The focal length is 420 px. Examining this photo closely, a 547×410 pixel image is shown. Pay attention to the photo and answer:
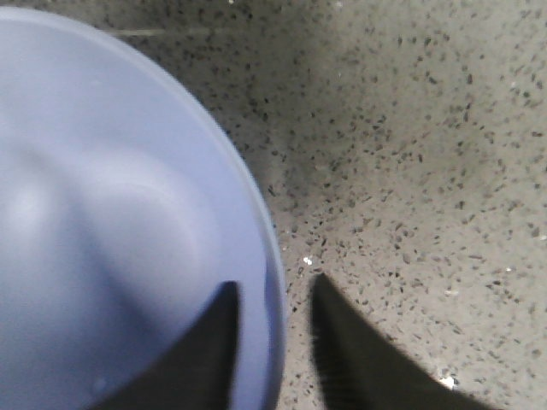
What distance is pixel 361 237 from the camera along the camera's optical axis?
164 millimetres

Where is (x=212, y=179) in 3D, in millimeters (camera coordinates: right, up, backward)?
(-22, 6, -144)

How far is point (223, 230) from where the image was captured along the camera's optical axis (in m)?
0.153

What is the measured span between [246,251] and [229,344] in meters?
0.051

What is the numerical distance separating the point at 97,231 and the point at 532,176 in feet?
0.542

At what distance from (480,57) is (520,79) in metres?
0.016

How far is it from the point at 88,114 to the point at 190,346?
0.281 feet

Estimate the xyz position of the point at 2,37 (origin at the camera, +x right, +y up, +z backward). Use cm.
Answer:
(-6.9, 4.0, -10.5)

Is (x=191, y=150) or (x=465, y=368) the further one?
(x=465, y=368)

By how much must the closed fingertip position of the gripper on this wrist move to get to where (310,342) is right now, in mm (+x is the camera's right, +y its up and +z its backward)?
(13, -27, -51)

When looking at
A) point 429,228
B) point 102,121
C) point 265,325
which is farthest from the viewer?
point 429,228

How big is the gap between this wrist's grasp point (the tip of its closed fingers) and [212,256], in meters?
0.049

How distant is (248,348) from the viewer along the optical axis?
0.387ft

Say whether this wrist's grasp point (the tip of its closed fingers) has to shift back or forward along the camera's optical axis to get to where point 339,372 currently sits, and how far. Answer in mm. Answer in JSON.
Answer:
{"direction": "back", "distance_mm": 28}

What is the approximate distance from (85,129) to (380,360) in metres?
0.116

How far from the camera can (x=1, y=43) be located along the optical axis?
0.352 feet

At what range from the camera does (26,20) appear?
0.101 meters

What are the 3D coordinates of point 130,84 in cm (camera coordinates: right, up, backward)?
(-4.1, 3.1, -11.8)

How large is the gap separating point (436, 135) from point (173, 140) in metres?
0.096

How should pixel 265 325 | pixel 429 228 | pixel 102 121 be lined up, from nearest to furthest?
pixel 265 325 < pixel 102 121 < pixel 429 228

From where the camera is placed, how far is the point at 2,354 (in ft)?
0.508

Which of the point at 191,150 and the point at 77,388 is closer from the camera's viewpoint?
the point at 191,150

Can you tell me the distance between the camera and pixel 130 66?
110 mm

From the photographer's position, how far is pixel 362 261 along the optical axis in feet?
0.539

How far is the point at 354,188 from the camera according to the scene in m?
0.163

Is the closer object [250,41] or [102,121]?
[102,121]

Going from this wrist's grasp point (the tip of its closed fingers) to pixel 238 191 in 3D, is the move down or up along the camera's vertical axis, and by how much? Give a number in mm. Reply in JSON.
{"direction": "up", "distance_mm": 33}
